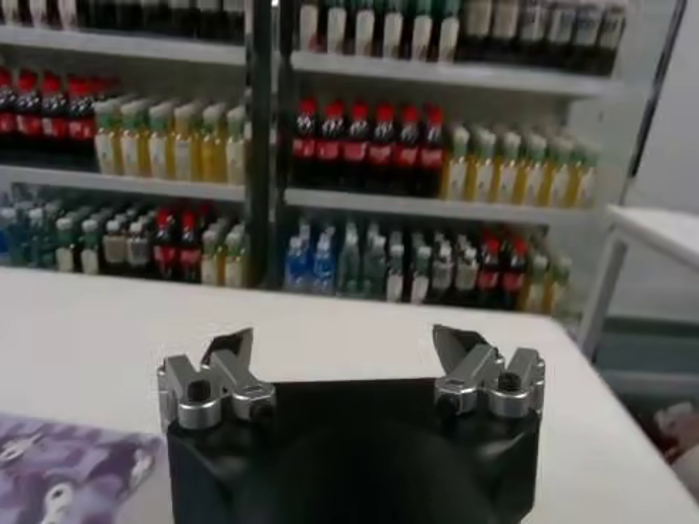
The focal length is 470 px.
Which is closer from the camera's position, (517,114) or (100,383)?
(100,383)

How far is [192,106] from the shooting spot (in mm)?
1342

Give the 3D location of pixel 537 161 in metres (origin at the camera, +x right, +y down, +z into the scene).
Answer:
(0.519, -0.277, 1.297)

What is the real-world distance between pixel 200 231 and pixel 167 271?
15.6 centimetres

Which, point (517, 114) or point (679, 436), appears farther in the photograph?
point (517, 114)

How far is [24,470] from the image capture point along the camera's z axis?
1.005 ft

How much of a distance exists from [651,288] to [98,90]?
2.295 metres

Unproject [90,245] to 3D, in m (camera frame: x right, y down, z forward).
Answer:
(-0.765, -0.048, 1.396)

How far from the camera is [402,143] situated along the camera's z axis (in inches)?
51.04

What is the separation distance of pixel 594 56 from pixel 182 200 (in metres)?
1.270

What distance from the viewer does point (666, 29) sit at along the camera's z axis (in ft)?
3.595

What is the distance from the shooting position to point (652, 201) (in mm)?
2005

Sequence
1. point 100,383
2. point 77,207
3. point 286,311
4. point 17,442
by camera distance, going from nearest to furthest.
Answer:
point 17,442 → point 100,383 → point 286,311 → point 77,207

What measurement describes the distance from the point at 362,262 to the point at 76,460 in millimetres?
1110

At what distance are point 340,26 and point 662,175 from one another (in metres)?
1.549

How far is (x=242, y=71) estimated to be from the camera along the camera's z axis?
4.939 ft

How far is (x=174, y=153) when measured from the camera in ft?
4.295

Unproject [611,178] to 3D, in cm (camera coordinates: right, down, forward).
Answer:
(70.9, -22.5, 126.5)

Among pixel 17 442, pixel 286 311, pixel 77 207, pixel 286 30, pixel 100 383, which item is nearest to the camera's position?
pixel 17 442

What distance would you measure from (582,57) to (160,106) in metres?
1.155

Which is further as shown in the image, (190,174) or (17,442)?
(190,174)

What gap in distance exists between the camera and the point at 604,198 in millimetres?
1289

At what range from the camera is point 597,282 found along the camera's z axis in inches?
47.41
